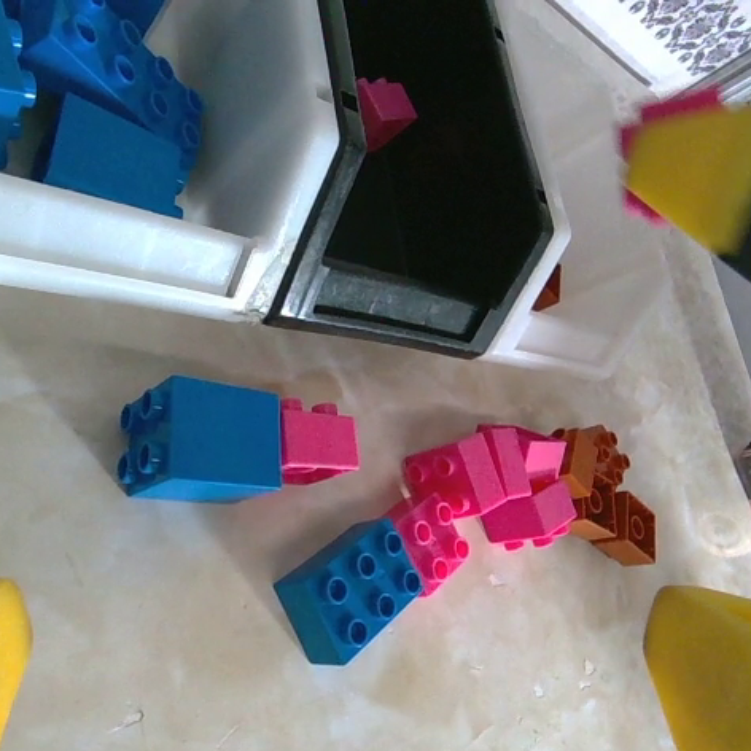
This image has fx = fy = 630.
A pointer held at the pink brick @ [457, 470] should indicate the pink lego @ [319, 438]. Which way in the image does it aim horizontally, right or left?
Left
Suppose a robot labels objects in order along a horizontal pass, and the pink brick @ [457, 470] gets a later label than the pink lego @ [319, 438]. Did it start at the right or left?
Left
